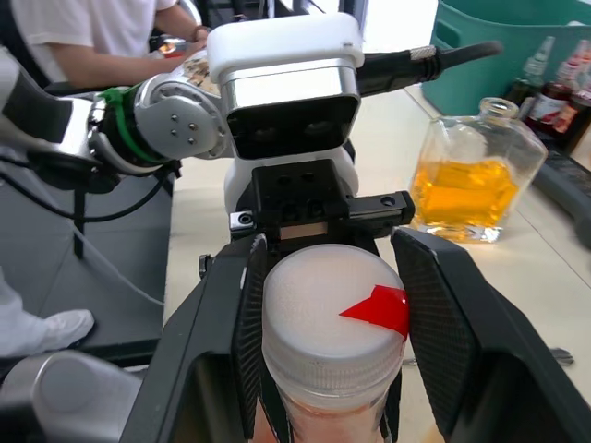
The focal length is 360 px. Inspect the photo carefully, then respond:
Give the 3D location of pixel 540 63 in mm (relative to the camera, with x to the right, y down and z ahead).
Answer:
(315, -200, 459)

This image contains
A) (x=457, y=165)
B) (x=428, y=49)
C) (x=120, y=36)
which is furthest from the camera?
(x=120, y=36)

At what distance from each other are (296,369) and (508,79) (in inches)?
21.82

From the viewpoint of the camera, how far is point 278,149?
0.416ft

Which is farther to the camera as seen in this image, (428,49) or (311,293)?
(428,49)

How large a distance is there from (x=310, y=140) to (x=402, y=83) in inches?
2.74

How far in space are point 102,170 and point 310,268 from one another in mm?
229

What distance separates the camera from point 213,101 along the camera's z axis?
0.21 meters

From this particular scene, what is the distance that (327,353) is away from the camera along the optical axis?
0.259 feet

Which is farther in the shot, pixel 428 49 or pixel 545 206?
pixel 545 206

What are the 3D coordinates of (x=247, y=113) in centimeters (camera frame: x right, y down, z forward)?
(-1.4, -3.0, 10.2)

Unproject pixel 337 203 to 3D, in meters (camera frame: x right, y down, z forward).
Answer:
(0.016, -0.006, 0.136)

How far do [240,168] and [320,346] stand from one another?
0.09 metres

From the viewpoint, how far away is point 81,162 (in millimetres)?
262

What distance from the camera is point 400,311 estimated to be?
0.09 meters

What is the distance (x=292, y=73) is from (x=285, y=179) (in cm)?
4.7

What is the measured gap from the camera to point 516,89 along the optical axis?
484mm

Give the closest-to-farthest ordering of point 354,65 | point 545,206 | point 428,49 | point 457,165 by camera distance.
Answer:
point 354,65 < point 428,49 < point 457,165 < point 545,206

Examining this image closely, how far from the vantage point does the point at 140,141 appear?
247 mm

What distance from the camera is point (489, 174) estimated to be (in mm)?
324

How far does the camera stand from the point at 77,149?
10.26 inches

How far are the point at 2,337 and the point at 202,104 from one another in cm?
97.6

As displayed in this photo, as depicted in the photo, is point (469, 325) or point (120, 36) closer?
point (469, 325)
